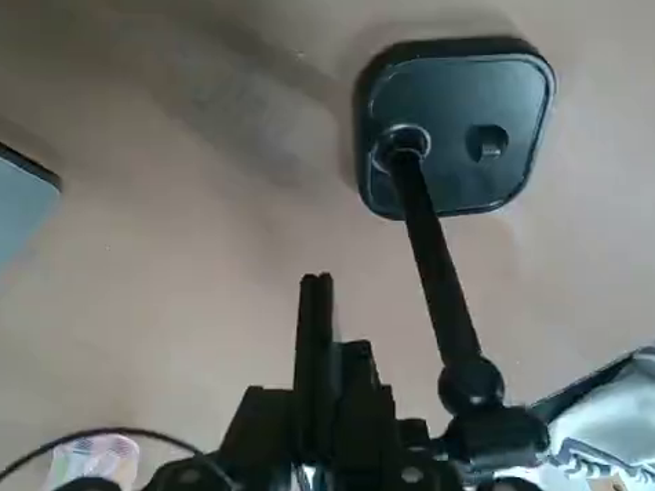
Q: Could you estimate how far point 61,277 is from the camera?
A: 0.396 meters.
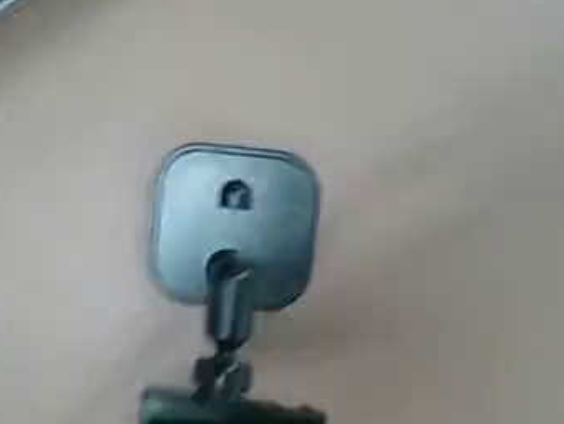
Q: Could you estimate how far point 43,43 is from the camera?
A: 0.494 meters.
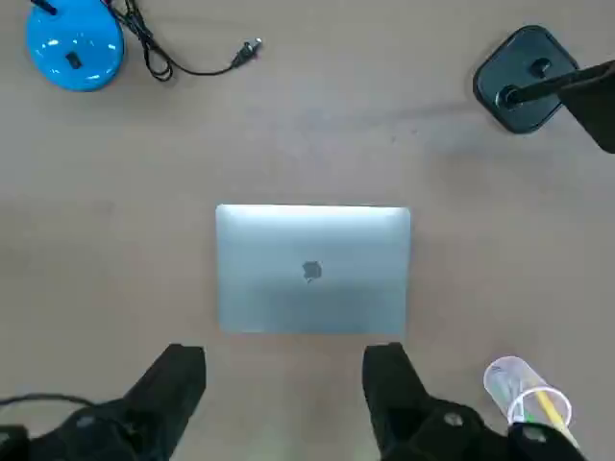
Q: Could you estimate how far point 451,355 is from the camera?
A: 0.626 meters.
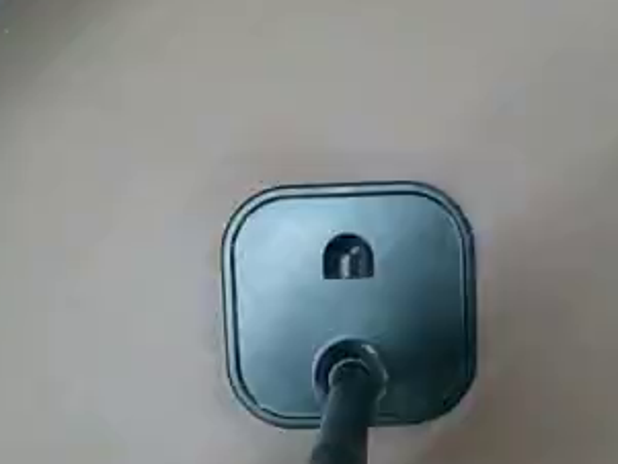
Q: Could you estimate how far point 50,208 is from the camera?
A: 0.424 meters.
